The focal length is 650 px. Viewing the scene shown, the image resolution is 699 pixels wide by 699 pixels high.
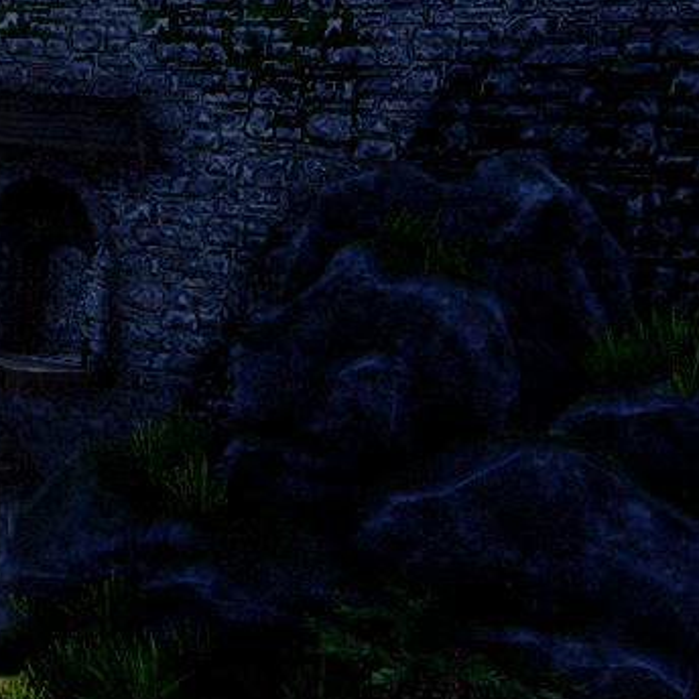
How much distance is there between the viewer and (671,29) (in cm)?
1194

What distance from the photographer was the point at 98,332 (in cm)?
1346

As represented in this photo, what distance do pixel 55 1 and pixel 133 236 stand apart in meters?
5.05

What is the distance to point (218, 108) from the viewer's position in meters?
13.4

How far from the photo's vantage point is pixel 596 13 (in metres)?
12.2

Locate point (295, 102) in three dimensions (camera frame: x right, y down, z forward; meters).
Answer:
(-1.08, -4.52, 13.10)

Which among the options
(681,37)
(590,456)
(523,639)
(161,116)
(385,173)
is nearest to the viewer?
(523,639)

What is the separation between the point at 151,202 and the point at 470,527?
986cm

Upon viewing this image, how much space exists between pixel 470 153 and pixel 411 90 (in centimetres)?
169

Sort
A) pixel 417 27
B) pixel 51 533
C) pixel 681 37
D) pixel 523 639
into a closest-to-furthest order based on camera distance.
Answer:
pixel 523 639 < pixel 51 533 < pixel 681 37 < pixel 417 27

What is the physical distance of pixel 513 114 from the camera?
12.0 m

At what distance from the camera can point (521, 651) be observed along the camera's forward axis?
622 centimetres

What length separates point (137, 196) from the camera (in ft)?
44.8

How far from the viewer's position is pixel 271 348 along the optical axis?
9627 millimetres

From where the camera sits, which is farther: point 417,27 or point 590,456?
point 417,27

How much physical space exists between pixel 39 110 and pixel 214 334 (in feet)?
19.4

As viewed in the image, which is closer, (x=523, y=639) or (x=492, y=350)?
(x=523, y=639)

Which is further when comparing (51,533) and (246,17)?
(246,17)

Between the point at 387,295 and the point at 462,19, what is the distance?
6477 millimetres

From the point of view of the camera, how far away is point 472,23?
12.5 meters

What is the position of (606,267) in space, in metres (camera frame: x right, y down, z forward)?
(3.73, -1.11, 10.25)

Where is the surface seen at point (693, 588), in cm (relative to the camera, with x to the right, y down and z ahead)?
(333, 235, 634)

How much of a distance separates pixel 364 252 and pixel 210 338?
5299mm
